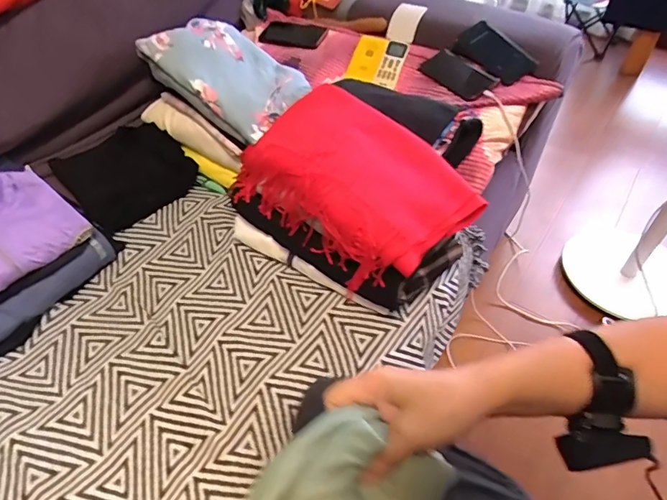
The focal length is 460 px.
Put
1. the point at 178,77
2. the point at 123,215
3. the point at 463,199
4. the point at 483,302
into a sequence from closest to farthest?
the point at 463,199
the point at 178,77
the point at 123,215
the point at 483,302

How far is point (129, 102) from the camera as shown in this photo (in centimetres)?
89.4

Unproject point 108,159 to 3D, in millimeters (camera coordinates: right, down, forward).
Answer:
(-425, -171, 868)

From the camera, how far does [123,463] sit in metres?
0.588

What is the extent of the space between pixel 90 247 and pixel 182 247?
14.7 centimetres

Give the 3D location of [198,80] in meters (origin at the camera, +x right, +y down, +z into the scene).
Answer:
(-0.228, -0.287, 0.778)

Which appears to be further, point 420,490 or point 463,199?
point 463,199

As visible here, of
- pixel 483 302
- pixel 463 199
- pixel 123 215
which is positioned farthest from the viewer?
pixel 483 302

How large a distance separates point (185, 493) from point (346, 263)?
0.361 m

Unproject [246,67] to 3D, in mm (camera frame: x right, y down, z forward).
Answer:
(-154, -324, 816)

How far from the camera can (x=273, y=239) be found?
76.4 cm

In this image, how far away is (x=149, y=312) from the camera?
2.439 feet

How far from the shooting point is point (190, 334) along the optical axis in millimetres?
715

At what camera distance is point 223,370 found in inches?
26.13

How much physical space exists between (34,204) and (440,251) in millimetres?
642

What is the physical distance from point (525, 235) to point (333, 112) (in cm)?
89.4

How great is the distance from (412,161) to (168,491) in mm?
541

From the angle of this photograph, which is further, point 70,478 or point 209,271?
point 209,271

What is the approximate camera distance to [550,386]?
0.376 metres

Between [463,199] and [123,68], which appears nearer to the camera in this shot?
[463,199]

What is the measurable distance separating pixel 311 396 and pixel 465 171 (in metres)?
0.508

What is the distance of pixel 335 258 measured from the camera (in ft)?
2.255

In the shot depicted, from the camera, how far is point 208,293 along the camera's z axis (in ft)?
2.500
